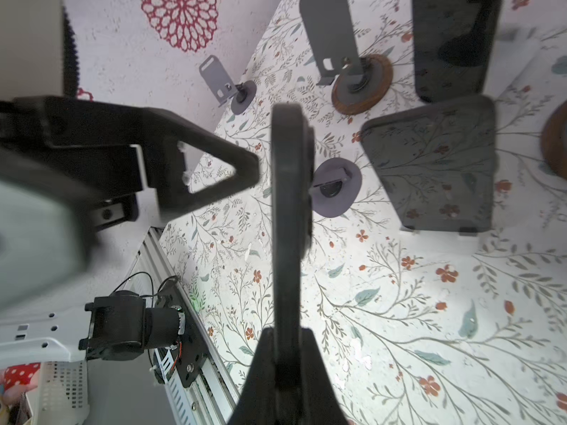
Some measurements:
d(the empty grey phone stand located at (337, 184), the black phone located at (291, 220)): 28.8 centimeters
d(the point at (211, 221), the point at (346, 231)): 30.4 centimeters
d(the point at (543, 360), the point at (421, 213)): 13.2 centimeters
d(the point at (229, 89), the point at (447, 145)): 47.5 centimeters
